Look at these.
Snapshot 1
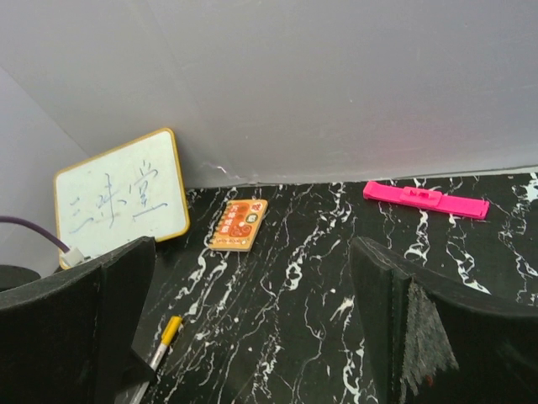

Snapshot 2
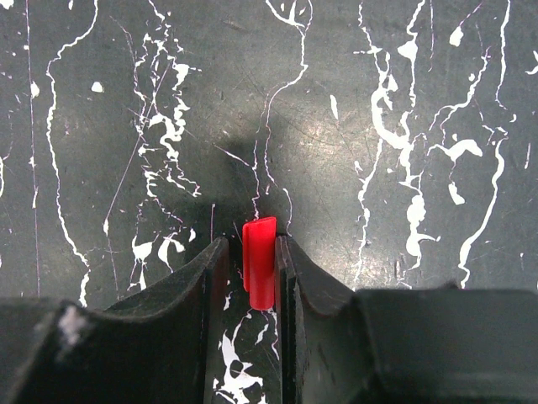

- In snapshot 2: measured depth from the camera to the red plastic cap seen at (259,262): 14.5 centimetres
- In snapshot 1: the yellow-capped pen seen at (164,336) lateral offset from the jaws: 13.8 centimetres to the left
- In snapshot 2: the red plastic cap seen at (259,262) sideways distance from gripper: 0.3 centimetres to the right
